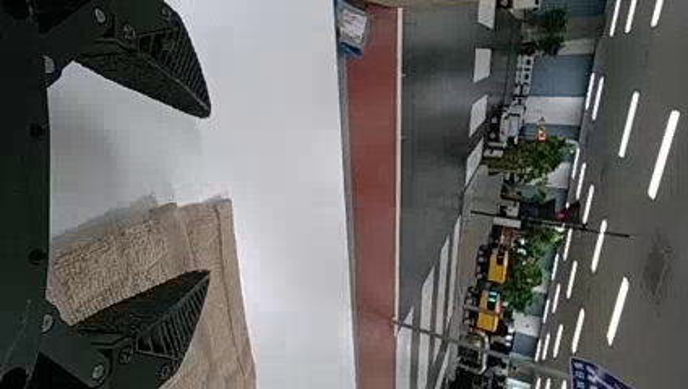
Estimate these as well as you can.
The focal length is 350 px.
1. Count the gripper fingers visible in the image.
There are two gripper fingers.
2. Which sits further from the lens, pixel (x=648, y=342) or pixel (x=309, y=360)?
pixel (x=648, y=342)
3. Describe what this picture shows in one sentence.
A black two-fingered gripper is open near a folded tan cloth on a white surface, with a street-like backdrop and rows of ceiling lights beyond, all seen sideways.
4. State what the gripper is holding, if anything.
Nothing; its jaws are open.
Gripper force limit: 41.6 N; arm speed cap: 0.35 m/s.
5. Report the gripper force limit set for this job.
41.6 N
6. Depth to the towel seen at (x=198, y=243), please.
0.24 m
